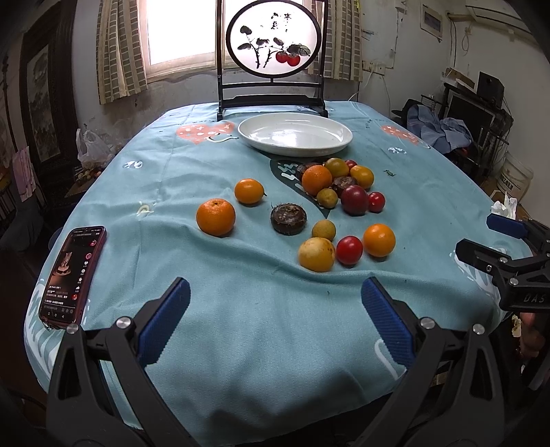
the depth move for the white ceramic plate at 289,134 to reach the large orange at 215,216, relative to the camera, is closer
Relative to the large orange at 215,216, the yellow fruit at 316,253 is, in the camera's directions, 10 centimetres right, 3 centimetres down and 3 centimetres back.
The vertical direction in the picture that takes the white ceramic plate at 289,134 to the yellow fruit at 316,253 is down.
